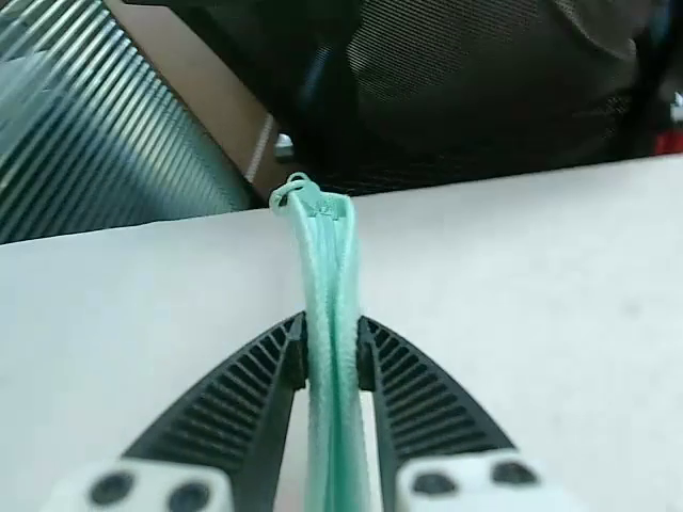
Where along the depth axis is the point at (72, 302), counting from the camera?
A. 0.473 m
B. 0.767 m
A
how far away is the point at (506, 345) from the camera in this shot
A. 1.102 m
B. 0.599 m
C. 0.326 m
C
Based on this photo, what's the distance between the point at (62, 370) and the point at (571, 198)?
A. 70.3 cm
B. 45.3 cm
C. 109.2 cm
B
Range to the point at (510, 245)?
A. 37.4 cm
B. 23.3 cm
A
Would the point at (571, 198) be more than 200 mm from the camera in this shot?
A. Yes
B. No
A
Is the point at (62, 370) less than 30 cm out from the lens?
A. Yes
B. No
B
